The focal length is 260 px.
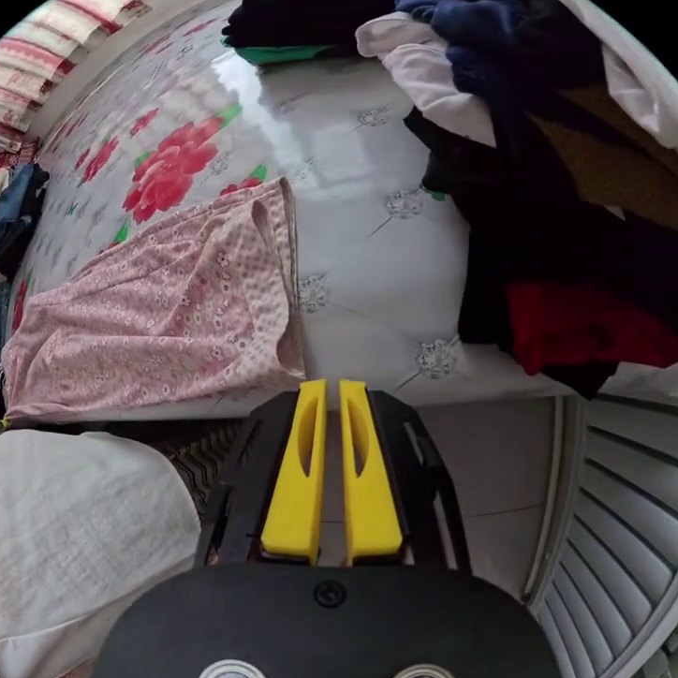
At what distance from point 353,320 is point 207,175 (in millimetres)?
258

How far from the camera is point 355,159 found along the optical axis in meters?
0.228

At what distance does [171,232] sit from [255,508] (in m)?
0.316

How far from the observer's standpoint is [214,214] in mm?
247

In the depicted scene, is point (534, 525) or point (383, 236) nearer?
point (383, 236)

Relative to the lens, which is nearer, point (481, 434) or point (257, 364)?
point (257, 364)

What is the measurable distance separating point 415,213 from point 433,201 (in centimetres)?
2.1

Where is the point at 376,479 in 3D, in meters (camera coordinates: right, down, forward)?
(0.012, 0.040, 0.069)

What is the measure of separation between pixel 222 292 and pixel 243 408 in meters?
0.105

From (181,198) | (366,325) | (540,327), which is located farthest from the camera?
(181,198)

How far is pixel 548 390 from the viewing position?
0.179 meters

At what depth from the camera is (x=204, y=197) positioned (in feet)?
0.863

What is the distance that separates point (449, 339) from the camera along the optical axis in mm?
191

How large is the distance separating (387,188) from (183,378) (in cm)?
25.3

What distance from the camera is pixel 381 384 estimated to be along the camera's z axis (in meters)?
0.196

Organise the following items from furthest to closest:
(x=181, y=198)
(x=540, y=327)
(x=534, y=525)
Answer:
1. (x=534, y=525)
2. (x=181, y=198)
3. (x=540, y=327)

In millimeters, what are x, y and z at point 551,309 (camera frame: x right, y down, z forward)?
(139, -26, 144)

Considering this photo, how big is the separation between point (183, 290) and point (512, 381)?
304 millimetres

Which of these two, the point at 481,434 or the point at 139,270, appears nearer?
the point at 139,270

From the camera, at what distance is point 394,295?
201 mm

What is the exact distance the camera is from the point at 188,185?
0.273 meters

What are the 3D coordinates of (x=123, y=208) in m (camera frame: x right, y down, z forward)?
(-0.326, -0.224, 0.307)

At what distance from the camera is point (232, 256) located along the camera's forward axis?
212mm
